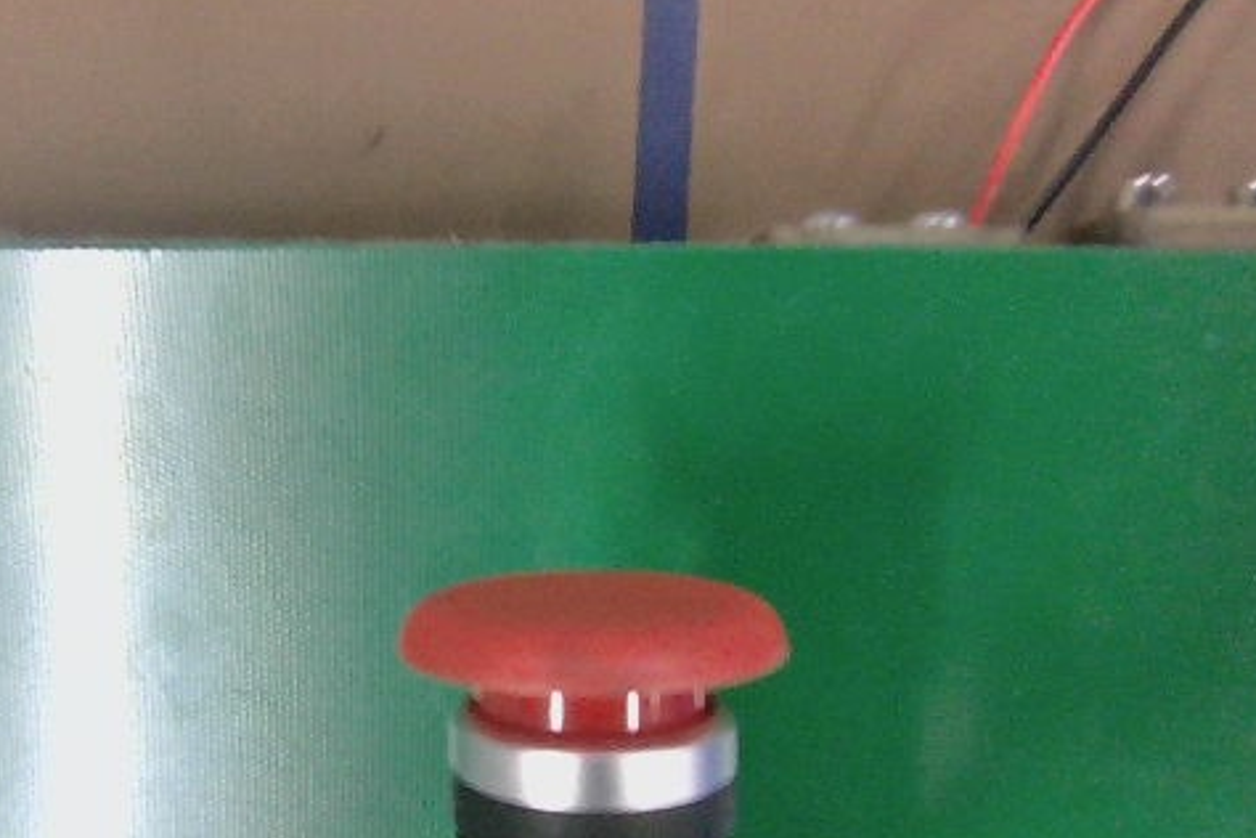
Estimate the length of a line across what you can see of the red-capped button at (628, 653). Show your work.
True size: about 4.4 cm
Opposite edges: (404, 653), (788, 653)
Size in the image = 788 - 404 = 384 px
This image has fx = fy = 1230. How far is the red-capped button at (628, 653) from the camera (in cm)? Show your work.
Distance from the camera = focal length * true size / size in the image = 1230 * 4.4 / 384 = 14.1 cm
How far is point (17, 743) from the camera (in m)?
0.203
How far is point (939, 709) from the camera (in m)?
0.187
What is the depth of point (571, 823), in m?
0.130
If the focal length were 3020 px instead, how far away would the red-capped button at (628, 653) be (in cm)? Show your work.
Distance from the camera = focal length * true size / size in the image = 3020 * 4.4 / 384 = 34.6 cm
